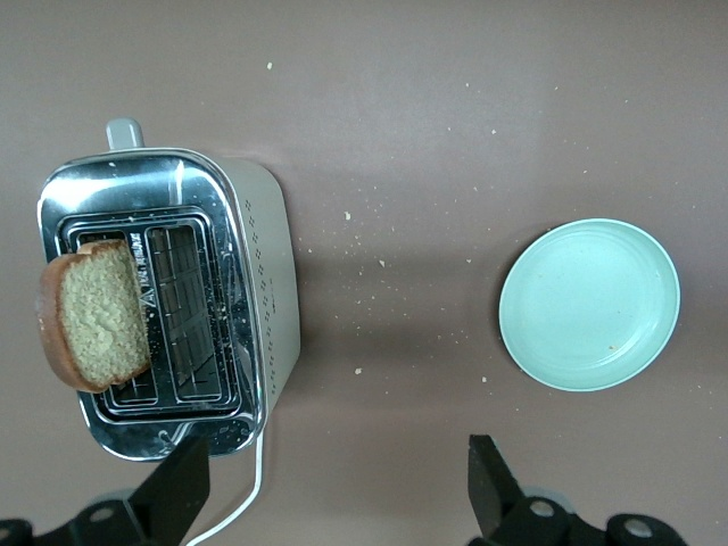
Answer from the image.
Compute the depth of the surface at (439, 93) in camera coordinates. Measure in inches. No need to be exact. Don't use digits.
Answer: Eighteen inches.
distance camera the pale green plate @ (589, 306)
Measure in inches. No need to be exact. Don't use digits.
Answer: Twenty inches.
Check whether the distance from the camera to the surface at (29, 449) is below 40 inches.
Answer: Yep.
